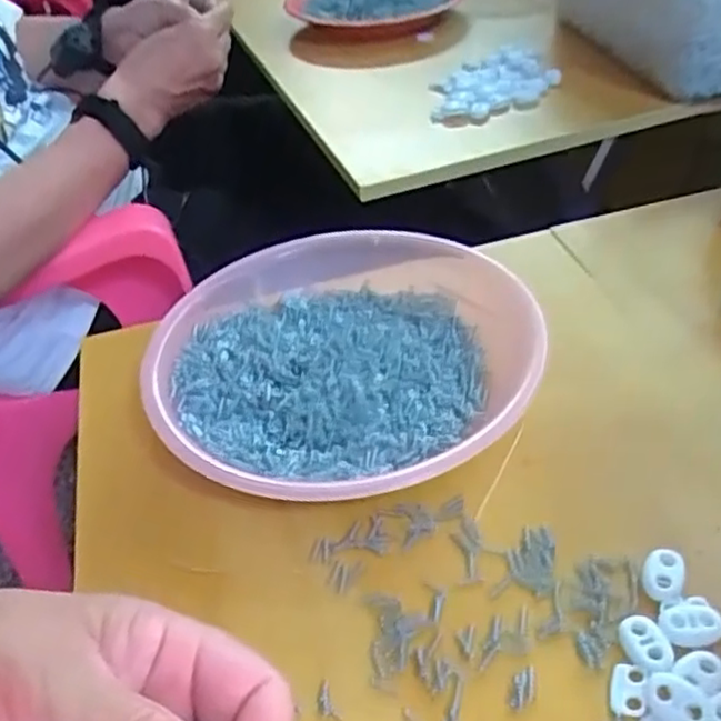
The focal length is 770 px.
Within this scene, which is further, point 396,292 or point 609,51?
point 609,51

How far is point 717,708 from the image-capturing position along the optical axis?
0.250m

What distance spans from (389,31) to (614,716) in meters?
0.726

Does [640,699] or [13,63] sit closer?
[640,699]

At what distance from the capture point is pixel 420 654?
28.0 cm

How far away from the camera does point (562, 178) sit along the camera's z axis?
0.650 m

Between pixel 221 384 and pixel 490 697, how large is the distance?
0.189 metres

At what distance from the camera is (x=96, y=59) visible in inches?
35.00

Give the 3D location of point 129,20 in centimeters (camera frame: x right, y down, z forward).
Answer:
(-25.5, -37.4, 86.3)

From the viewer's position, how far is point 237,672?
20.3 cm

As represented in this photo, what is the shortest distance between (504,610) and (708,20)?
48.8cm

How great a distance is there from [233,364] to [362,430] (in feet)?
0.264

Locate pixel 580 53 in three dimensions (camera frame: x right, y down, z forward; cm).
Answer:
(20.3, -28.3, 71.6)

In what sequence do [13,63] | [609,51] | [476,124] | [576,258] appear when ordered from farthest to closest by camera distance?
[13,63]
[609,51]
[476,124]
[576,258]

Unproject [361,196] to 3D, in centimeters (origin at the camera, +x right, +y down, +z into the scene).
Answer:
(0.1, -12.3, 57.9)

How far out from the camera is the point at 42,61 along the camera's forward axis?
0.931m

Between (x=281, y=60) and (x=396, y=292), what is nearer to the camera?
(x=396, y=292)

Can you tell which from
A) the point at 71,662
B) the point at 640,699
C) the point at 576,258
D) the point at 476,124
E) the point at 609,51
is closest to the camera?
the point at 71,662

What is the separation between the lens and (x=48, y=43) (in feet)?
3.001

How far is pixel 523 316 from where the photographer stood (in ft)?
1.334

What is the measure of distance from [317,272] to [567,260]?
161 mm

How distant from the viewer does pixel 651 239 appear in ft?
1.609

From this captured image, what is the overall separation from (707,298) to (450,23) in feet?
1.649
